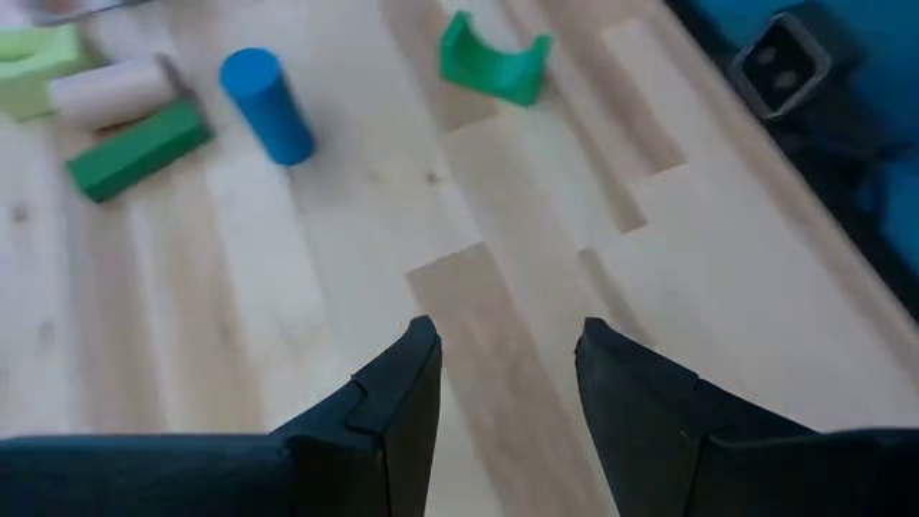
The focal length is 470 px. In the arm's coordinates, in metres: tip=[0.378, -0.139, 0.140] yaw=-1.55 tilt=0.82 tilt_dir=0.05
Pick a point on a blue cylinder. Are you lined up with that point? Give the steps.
Blue cylinder: pixel (253, 81)
Where the gripper would land if lowered straight down: (495, 423)
Offset right in the image ≈ -0.111 m
Offset up in the image ≈ 0.142 m
Image right, in the arm's axes = (cos(yaw), sin(yaw)) = (cos(-1.55), sin(-1.55)) = (0.021, -1.000)
Image up, in the arm's axes = (-sin(yaw), cos(yaw)) = (1.000, 0.021)
Move = offset right · image right + offset up · image up = -0.111 · (0.021, -1.000) + 0.142 · (1.000, 0.021) = (0.140, 0.114) m
Goal = tip + move = (0.378, -0.139) + (0.140, 0.114) = (0.518, -0.025) m
Length of the move = √(0.140² + 0.114²) = 0.181 m
Lined up (within 0.02 m)? 0.181 ≥ 0.02, so no
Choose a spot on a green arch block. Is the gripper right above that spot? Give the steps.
Green arch block: pixel (493, 72)
Where the gripper would land if lowered straight down: (495, 423)
Offset right in the image ≈ 0.003 m
Offset up in the image ≈ 0.200 m
Image right, in the arm's axes = (cos(yaw), sin(yaw)) = (cos(-1.55), sin(-1.55)) = (0.021, -1.000)
Image up, in the arm's axes = (-sin(yaw), cos(yaw)) = (1.000, 0.021)
Move = offset right · image right + offset up · image up = 0.003 · (0.021, -1.000) + 0.200 · (1.000, 0.021) = (0.200, 0.001) m
Goal = tip + move = (0.378, -0.139) + (0.200, 0.001) = (0.578, -0.138) m
Length of the move = √(0.200² + 0.001²) = 0.200 m
Lined up (within 0.02 m)? 0.200 ≥ 0.02, so no
